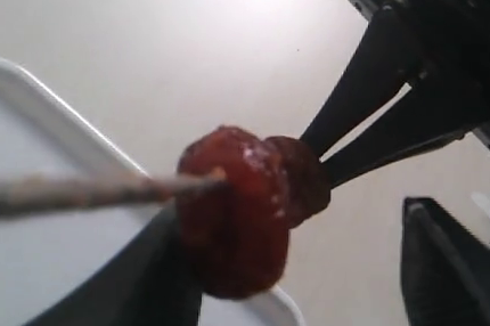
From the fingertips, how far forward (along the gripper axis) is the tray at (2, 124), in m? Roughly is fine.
0.15 metres ahead.

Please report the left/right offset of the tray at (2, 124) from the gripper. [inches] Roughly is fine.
It's 6 inches left.

